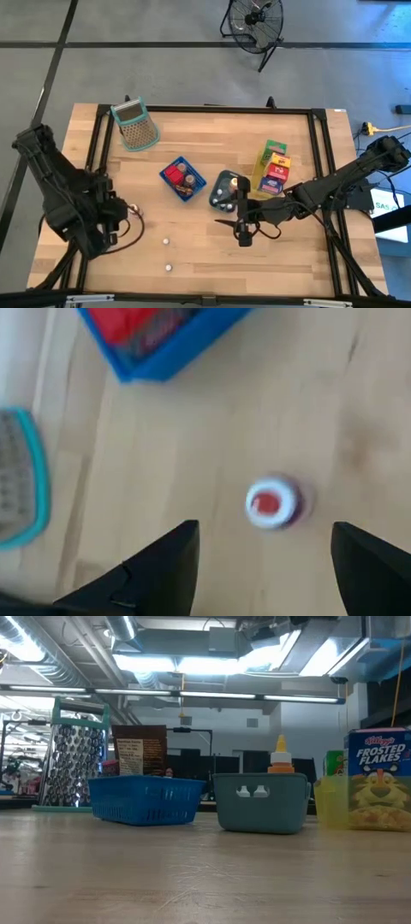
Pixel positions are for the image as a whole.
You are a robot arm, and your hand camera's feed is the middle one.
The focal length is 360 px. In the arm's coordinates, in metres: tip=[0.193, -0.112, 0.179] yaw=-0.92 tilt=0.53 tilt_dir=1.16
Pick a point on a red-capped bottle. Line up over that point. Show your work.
Red-capped bottle: pixel (269, 503)
Spot straight below the gripper: (310, 522)
Error right in the picture: about -0.016 m
Error up in the picture: about 0.014 m
Picture right, in the arm's axes = (cos(yaw), sin(yaw)) = (cos(-0.92), sin(-0.92)) = (0.606, -0.796)
Picture up, in the arm's axes = (-sin(yaw), cos(yaw)) = (0.796, 0.606)
Move = error right * picture right + error up * picture up = -0.016 * (0.606, -0.796) + 0.014 * (0.796, 0.606) = (0.001, 0.021) m
Goal = tip + move = (0.193, -0.112) + (0.001, 0.021) = (0.194, -0.091) m
Distance to move = sqrt(0.001^2 + 0.021^2) = 0.021 m
Lined up before the move (within 0.02 m)? 0.021 >= 0.02, so no
